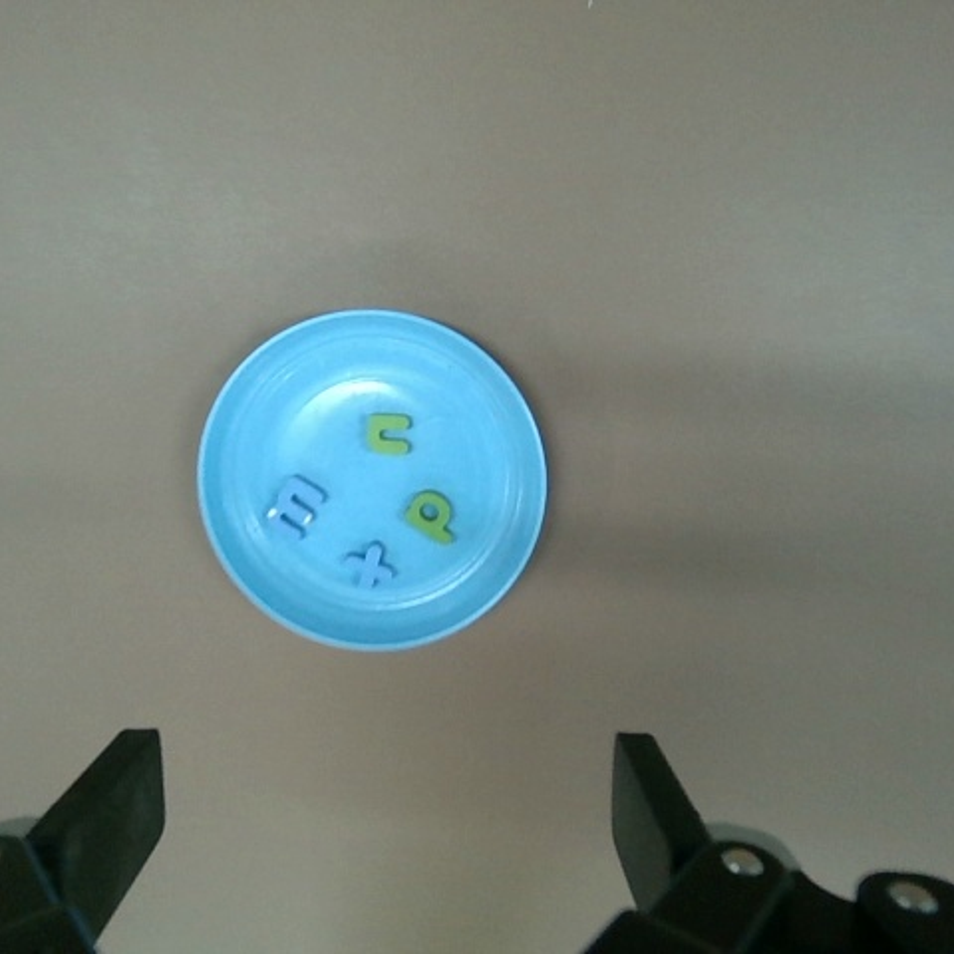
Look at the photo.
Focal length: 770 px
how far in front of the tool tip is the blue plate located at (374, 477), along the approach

~11.8 inches.

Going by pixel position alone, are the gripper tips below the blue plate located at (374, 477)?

Yes.

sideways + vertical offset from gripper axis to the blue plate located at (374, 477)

Left by 1.0 inches, up by 1.6 inches.

